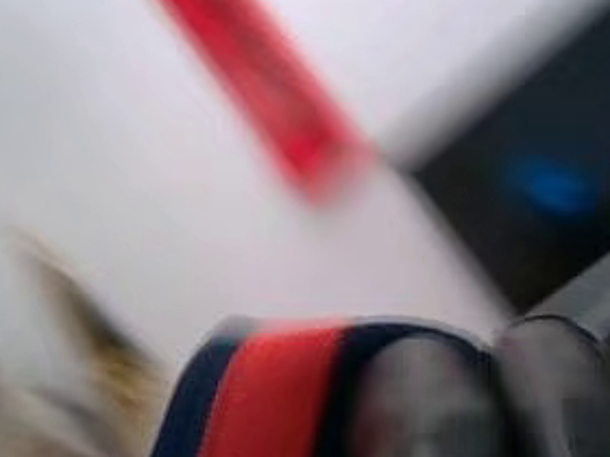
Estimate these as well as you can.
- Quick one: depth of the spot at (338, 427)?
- 8.6 cm.
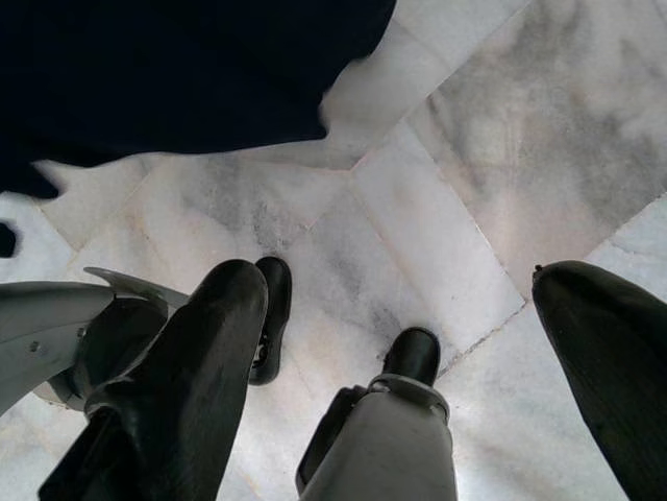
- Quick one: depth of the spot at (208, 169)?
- 63.6 cm.
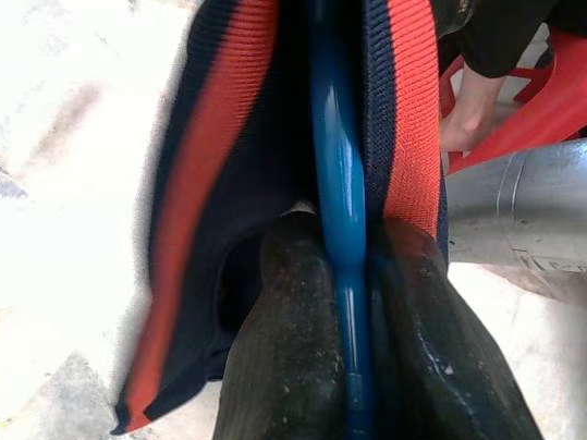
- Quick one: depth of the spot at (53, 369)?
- 67.6 cm.
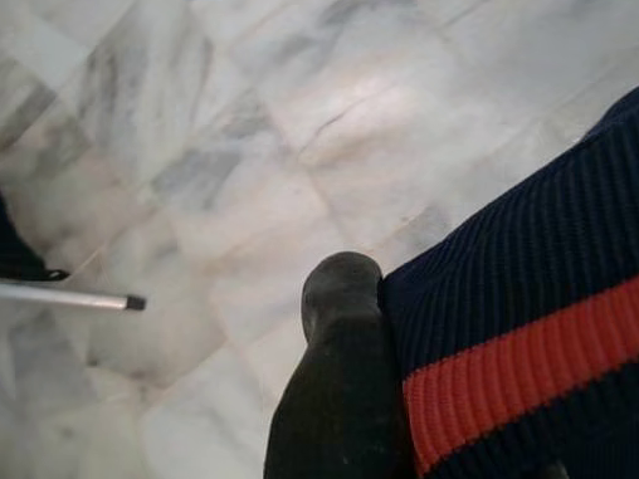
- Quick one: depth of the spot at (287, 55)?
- 79.7 cm.
